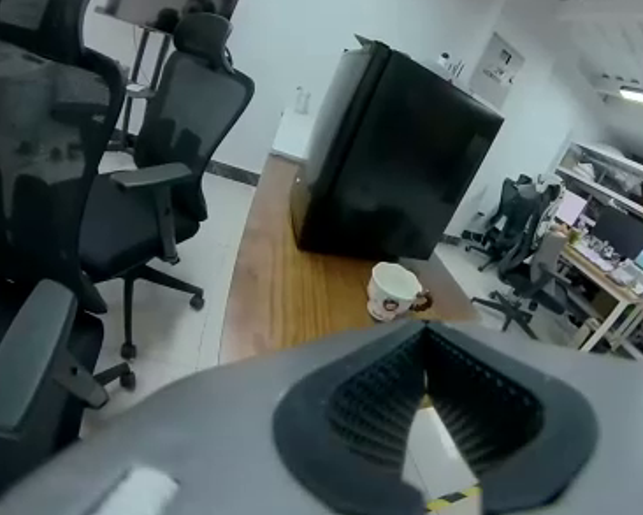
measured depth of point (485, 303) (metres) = 1.9
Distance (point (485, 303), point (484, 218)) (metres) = 1.3
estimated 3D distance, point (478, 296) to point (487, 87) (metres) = 2.0
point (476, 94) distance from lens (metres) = 1.8
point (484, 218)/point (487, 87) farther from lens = point (484, 218)
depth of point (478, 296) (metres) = 2.1
